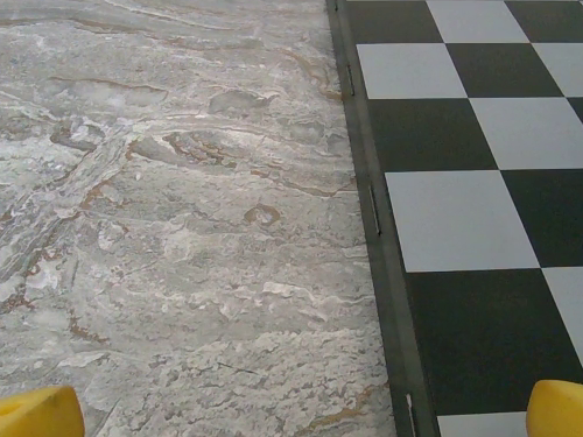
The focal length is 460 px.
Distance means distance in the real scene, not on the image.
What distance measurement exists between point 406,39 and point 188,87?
0.117 metres

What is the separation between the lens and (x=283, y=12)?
0.991 ft

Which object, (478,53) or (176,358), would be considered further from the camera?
(478,53)

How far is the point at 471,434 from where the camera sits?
10.1cm

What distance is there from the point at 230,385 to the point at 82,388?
4.9 centimetres

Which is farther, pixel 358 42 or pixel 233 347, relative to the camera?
pixel 358 42

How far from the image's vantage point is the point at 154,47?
10.80 inches

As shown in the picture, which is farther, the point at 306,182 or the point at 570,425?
the point at 306,182

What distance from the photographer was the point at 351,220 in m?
0.192

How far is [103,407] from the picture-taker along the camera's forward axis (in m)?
0.144

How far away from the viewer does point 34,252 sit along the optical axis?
181mm

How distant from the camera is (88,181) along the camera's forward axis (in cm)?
20.6

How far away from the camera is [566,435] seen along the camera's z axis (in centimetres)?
7.9

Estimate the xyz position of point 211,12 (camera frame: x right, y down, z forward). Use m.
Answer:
(-0.052, -0.134, 0.301)

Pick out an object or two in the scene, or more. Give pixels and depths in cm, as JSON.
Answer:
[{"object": "chessboard", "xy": [510, 164], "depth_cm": 15.6}]

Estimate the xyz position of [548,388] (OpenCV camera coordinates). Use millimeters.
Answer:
(50, 33, 86)

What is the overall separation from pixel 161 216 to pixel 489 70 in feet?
0.496

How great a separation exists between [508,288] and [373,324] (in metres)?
0.052
